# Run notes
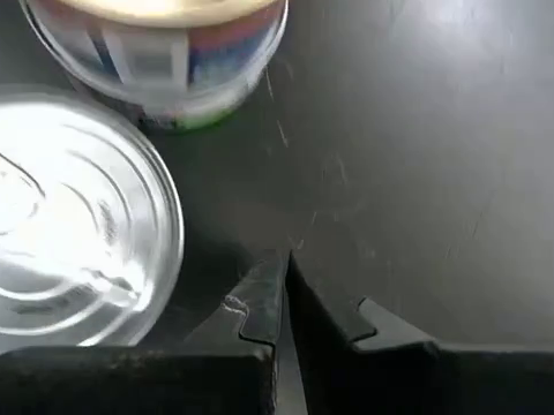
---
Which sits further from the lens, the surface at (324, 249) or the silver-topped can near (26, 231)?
The surface at (324, 249) is the farther one.

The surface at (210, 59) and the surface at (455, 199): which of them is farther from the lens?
I think the surface at (455, 199).

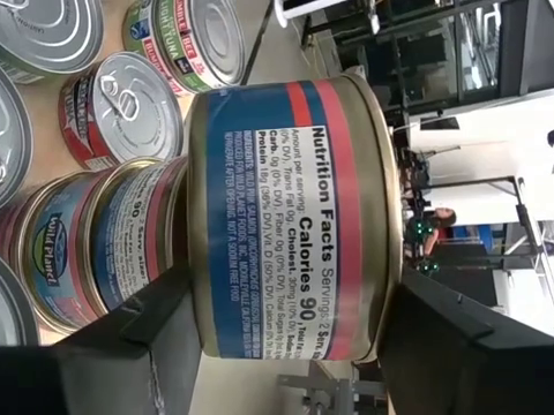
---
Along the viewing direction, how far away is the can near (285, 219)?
Around 8.2cm.

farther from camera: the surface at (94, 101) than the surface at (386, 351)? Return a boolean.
True

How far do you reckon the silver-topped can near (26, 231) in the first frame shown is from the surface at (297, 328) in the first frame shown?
8.0cm or so.

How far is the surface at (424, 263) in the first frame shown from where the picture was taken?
Depth: 16.7cm.

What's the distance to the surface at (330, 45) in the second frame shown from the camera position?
Looks like 487.3cm.

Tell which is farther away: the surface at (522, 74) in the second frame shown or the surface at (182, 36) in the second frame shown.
I think the surface at (522, 74) in the second frame shown.

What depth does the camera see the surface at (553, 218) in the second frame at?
Depth: 452.1cm.

